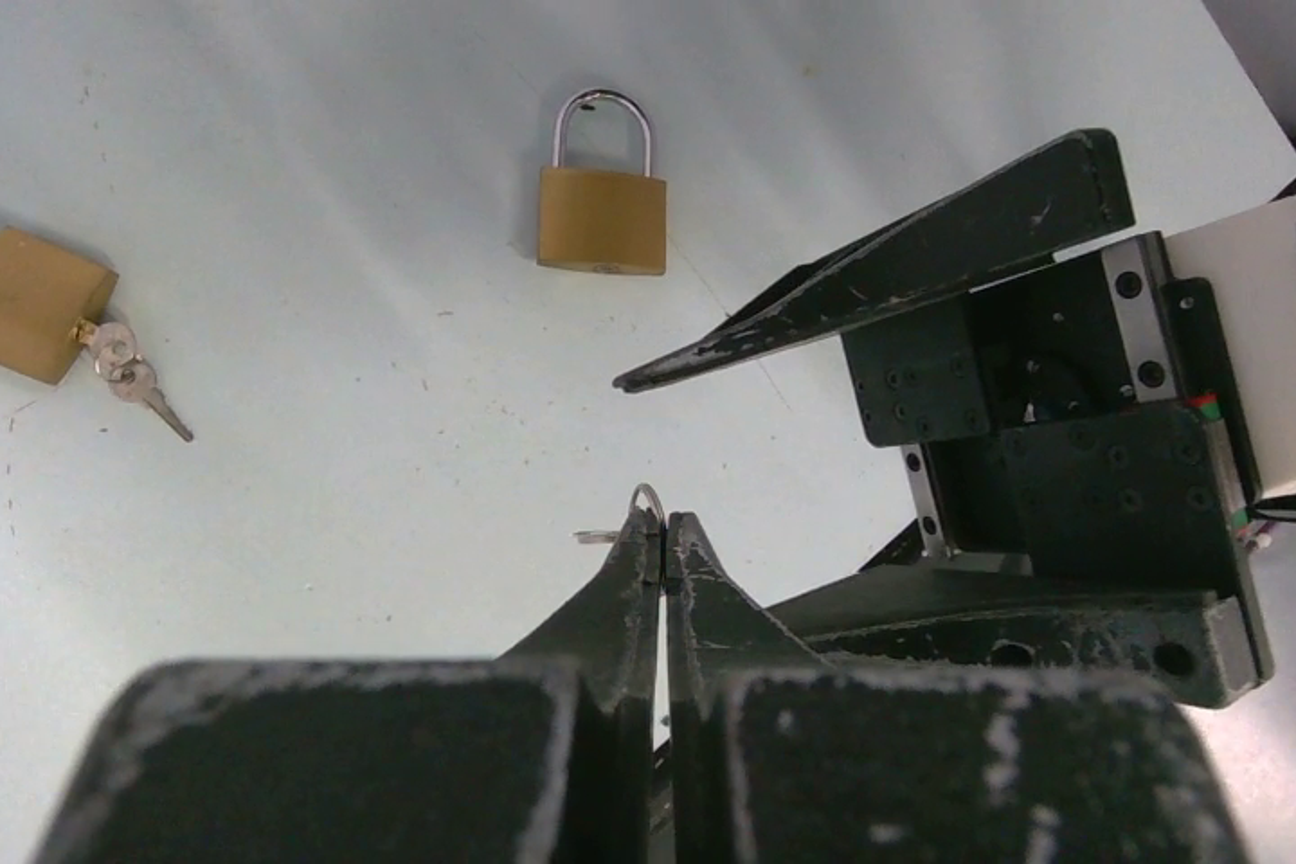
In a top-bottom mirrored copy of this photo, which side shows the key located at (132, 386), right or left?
Left

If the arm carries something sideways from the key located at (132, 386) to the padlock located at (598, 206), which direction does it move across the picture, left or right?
Right

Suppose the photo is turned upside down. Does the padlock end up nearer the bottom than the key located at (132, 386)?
Yes

